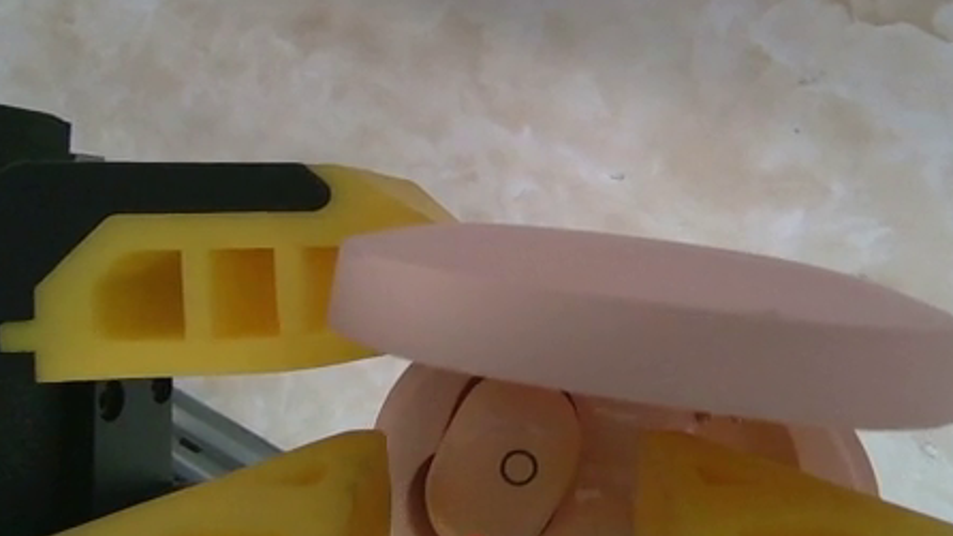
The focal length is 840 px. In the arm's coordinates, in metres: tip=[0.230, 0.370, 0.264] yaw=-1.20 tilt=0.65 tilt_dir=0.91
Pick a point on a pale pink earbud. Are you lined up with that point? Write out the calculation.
Pale pink earbud: at (503, 470)
Spot straight below the gripper: (515, 469)
Offset right in the image ≈ -0.001 m
Offset up in the image ≈ -0.001 m
Image right, in the arm's axes = (cos(yaw), sin(yaw)) = (cos(-1.20), sin(-1.20)) = (0.362, -0.932)
Image up, in the arm's axes = (-sin(yaw), cos(yaw)) = (0.932, 0.362)
Move = offset right × image right + offset up × image up = -0.001 × (0.362, -0.932) + (-0.001) × (0.932, 0.362) = (-0.001, 0.001) m
Goal = tip + move = (0.230, 0.370) + (-0.001, 0.001) = (0.229, 0.371) m
Distance to move = √((-0.001)² + 0.001²) = 0.001 m
Lined up (within 0.02 m)? 0.001 < 0.02, so yes
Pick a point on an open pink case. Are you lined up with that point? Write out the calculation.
Open pink case: at (678, 338)
Spot straight below the gripper: (515, 469)
Offset right in the image ≈ 0.022 m
Offset up in the image ≈ 0.018 m
Image right, in the arm's axes = (cos(yaw), sin(yaw)) = (cos(-1.20), sin(-1.20)) = (0.362, -0.932)
Image up, in the arm's axes = (-sin(yaw), cos(yaw)) = (0.932, 0.362)
Move = offset right × image right + offset up × image up = 0.022 × (0.362, -0.932) + 0.018 × (0.932, 0.362) = (0.025, -0.014) m
Goal = tip + move = (0.230, 0.370) + (0.025, -0.014) = (0.255, 0.356) m
Distance to move = √(0.025² + (-0.014)²) = 0.029 m
Lined up (within 0.02 m)? 0.029 ≥ 0.02, so no
